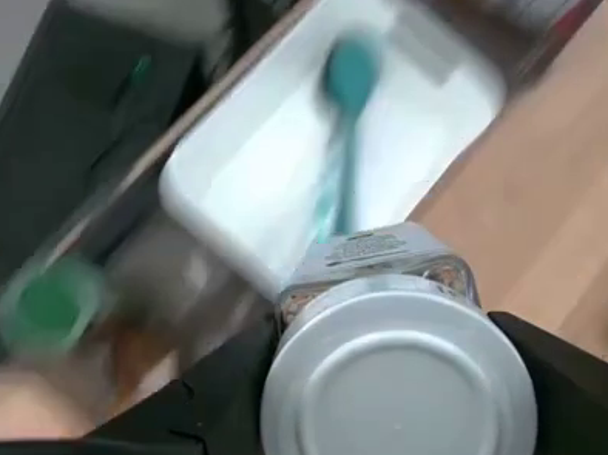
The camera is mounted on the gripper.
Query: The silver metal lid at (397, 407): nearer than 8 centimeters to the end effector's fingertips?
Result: Yes
